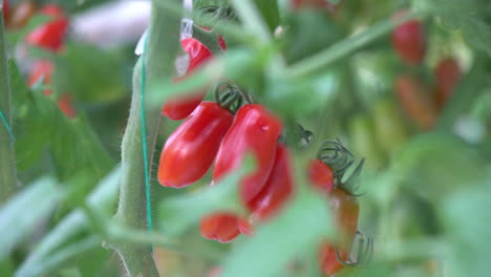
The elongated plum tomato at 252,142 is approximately 4cm in width.
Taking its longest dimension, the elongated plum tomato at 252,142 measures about 7cm.
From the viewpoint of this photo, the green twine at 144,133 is 71cm away.
